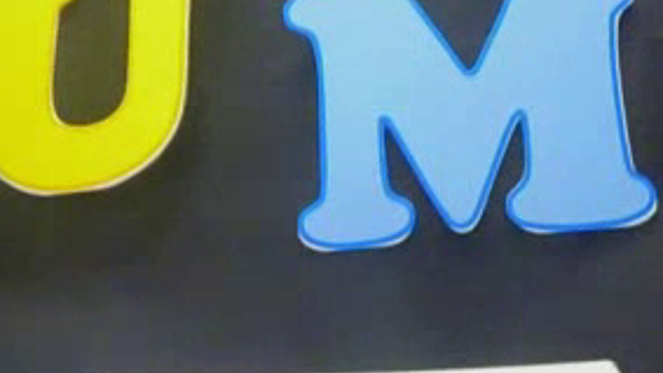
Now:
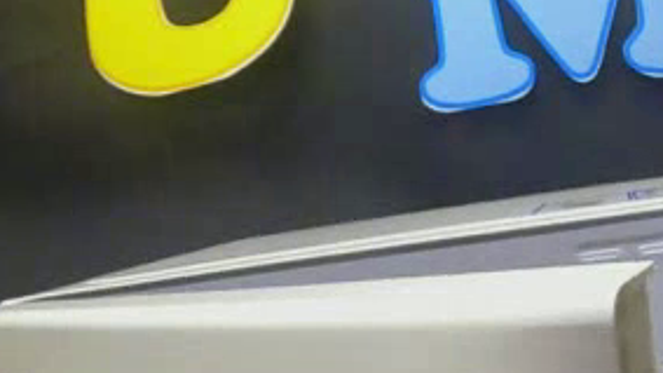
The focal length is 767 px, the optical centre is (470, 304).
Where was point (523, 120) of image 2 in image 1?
[400, 265]
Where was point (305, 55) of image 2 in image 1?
[190, 170]
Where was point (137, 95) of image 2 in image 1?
[20, 190]
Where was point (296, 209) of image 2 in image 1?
[163, 327]
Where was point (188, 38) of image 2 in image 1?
[74, 139]
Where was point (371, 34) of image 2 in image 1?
[257, 158]
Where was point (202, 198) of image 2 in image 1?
[74, 303]
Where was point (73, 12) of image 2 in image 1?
out of view
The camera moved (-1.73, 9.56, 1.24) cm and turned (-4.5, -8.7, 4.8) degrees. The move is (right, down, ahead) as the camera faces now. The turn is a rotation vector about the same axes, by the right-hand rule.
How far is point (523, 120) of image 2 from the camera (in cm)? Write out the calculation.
Same point in image 1: (400, 265)
Lens distortion: too large to triangulate
Depth ≈ 67.7 cm
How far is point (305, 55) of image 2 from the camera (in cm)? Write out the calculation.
Same point in image 1: (190, 170)
Lens distortion: too large to triangulate
Depth ≈ 70.8 cm
